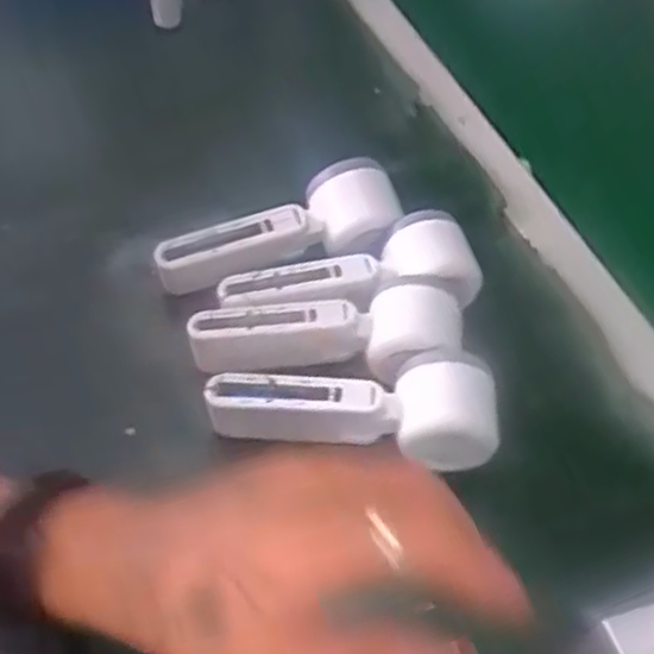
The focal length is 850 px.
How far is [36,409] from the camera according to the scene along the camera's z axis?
61.3 centimetres

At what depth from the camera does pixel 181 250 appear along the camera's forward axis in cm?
53.2

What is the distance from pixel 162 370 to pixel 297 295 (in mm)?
134

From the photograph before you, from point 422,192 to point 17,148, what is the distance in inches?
26.45

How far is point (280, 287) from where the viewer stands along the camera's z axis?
20.66 inches

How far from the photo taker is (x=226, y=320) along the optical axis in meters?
0.504

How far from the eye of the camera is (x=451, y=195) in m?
0.643

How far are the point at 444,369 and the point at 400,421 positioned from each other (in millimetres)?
38

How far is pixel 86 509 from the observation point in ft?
1.111

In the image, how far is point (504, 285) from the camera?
1.966 feet

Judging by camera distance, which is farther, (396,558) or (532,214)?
(532,214)

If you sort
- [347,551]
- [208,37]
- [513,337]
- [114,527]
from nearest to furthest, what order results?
[347,551]
[114,527]
[513,337]
[208,37]

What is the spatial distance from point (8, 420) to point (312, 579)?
38.6 cm

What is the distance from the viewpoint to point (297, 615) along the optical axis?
12.03 inches

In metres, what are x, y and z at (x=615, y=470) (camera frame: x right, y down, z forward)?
(0.179, 0.089, 0.524)

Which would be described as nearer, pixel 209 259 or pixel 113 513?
pixel 113 513

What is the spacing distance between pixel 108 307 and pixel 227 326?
116 millimetres

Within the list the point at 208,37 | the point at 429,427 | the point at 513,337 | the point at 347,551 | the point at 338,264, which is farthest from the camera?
the point at 208,37

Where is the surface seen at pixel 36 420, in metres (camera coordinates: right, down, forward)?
(-0.212, 0.068, 0.616)

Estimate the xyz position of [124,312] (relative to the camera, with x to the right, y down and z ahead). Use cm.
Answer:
(-13.8, -1.0, 57.8)

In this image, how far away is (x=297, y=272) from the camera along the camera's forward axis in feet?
1.725

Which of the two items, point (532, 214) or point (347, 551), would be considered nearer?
point (347, 551)

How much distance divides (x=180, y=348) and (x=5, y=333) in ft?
0.395
